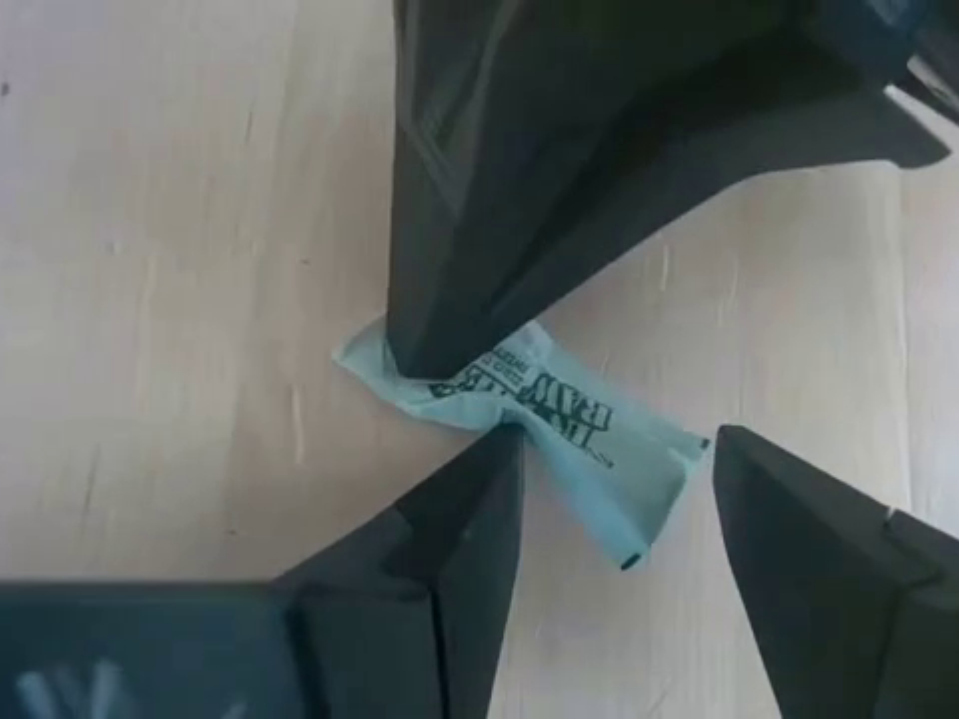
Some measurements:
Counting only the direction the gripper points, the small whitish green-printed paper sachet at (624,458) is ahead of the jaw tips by 1.0 cm.
